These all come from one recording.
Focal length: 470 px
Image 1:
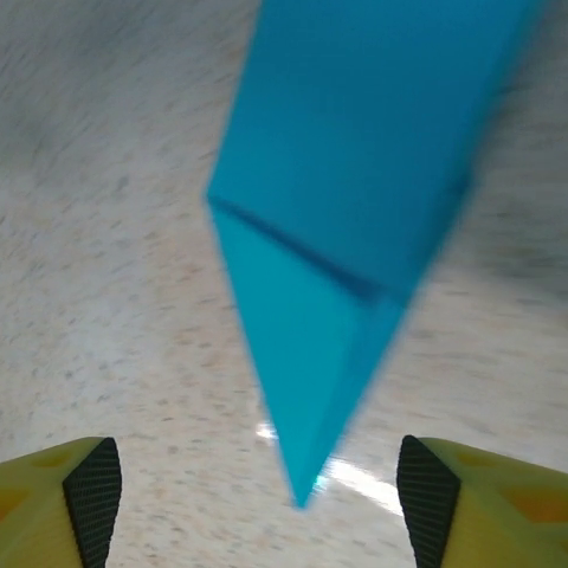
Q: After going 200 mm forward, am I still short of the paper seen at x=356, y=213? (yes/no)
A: no
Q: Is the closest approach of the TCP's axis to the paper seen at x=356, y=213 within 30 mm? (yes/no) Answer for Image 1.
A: no
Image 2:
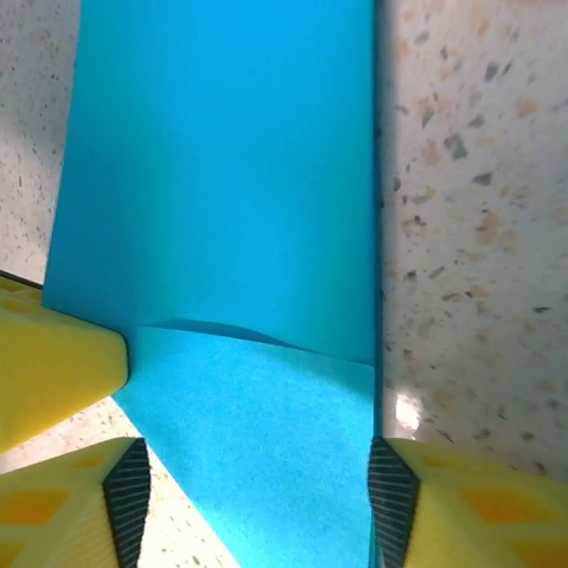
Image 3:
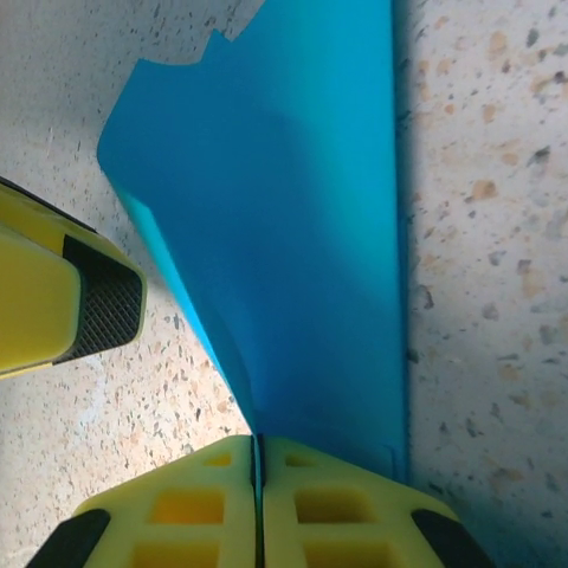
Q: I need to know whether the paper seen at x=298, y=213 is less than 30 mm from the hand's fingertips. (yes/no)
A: no
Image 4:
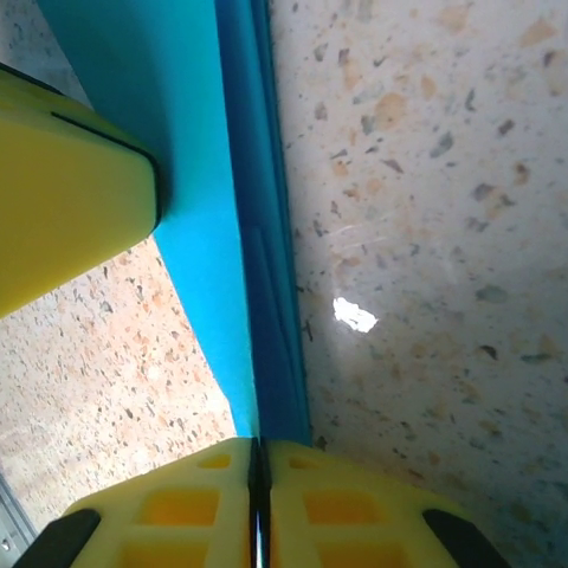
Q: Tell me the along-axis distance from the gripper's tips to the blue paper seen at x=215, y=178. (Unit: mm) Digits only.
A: 14
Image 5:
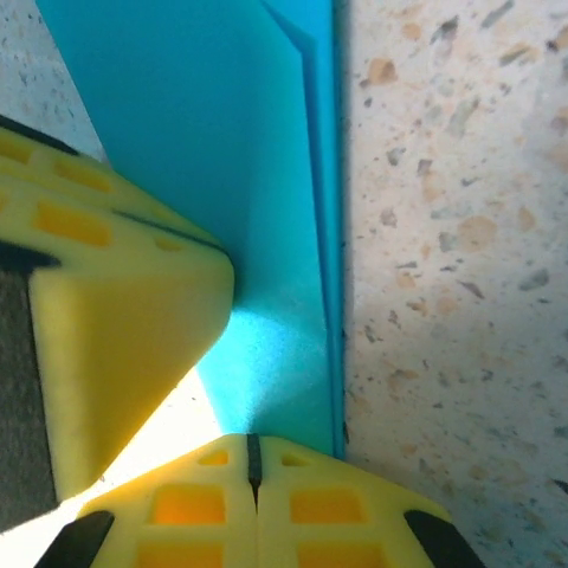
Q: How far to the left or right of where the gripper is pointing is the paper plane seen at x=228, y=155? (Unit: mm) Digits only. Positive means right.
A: -5
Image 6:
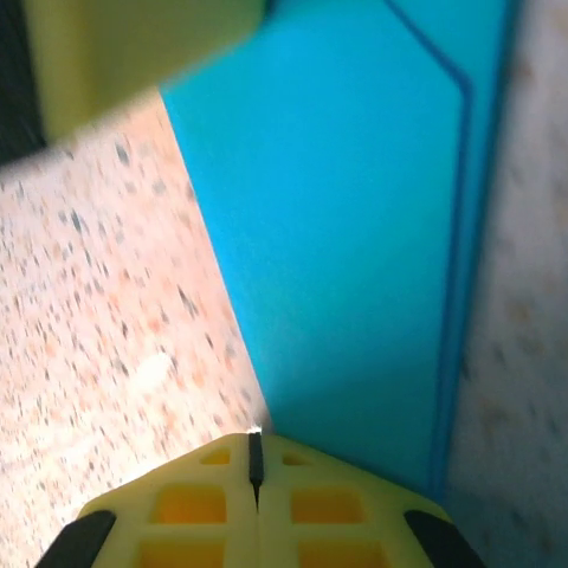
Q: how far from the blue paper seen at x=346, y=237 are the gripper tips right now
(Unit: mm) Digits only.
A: 50
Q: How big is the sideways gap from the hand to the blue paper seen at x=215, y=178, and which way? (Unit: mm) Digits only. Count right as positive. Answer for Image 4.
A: -8
